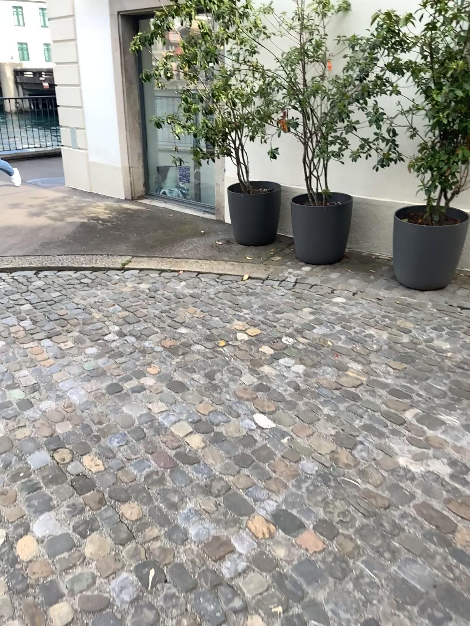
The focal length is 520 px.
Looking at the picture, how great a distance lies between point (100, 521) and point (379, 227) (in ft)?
11.7

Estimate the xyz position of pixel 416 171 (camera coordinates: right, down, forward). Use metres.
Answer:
(1.35, -1.00, 3.86)

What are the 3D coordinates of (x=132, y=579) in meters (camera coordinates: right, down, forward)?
(-0.34, 0.90, 1.72)

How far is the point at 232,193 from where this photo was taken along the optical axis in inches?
194

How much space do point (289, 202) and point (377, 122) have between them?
4.75ft

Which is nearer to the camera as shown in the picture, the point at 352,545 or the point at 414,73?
the point at 352,545

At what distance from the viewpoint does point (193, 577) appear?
1719 mm

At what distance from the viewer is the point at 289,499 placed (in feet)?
6.64

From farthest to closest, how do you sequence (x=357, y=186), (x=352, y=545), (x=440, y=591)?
(x=357, y=186) > (x=352, y=545) > (x=440, y=591)

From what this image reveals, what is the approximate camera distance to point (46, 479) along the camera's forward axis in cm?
219

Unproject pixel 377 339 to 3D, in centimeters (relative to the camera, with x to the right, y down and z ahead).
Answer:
(90, 21, 327)

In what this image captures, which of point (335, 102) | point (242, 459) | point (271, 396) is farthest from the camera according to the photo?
point (335, 102)

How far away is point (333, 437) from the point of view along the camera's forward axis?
2.37 metres

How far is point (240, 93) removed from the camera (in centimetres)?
398

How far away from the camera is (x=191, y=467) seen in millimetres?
2219

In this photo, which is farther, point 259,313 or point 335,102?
point 335,102

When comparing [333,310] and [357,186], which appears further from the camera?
[357,186]

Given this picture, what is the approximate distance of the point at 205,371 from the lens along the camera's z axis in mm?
2973

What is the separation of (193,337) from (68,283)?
5.13ft

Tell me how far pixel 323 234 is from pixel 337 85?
117cm

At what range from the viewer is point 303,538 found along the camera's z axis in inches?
72.6

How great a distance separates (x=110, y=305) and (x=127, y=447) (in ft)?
5.73

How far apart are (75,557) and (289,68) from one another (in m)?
3.58
